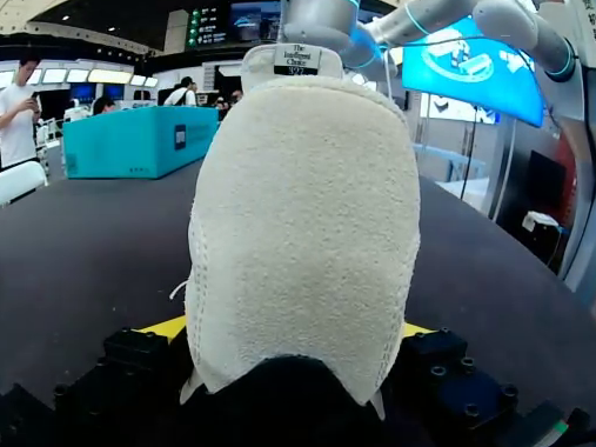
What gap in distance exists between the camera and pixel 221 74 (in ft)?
18.752

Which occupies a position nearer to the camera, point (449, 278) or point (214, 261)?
point (214, 261)

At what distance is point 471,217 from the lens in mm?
378

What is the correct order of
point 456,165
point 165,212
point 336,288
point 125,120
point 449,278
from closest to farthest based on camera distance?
1. point 336,288
2. point 449,278
3. point 165,212
4. point 125,120
5. point 456,165

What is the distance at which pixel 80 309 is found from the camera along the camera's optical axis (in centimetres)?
11.5

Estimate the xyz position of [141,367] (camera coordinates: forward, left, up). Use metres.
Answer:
(0.053, 0.045, -0.042)

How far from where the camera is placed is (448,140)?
340.4 centimetres

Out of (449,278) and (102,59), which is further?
(102,59)

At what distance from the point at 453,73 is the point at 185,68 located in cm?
703.7

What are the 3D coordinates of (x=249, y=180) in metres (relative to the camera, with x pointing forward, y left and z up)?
(0.059, 0.012, 0.010)

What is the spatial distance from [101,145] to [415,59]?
5.650 ft

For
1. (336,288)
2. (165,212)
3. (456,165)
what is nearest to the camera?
(336,288)

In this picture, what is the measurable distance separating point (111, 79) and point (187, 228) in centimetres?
760.9

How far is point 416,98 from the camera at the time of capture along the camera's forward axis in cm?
430.3

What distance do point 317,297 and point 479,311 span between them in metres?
0.184

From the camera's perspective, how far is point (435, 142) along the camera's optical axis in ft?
12.389

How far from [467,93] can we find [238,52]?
6378 mm

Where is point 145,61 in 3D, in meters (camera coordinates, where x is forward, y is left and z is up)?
(5.252, 4.532, 4.899)

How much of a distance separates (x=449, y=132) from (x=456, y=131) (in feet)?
0.650

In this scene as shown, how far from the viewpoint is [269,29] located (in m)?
5.067

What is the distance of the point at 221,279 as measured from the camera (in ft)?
0.195

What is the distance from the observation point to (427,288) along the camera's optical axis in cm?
18.5

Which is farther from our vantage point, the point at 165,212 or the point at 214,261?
the point at 165,212
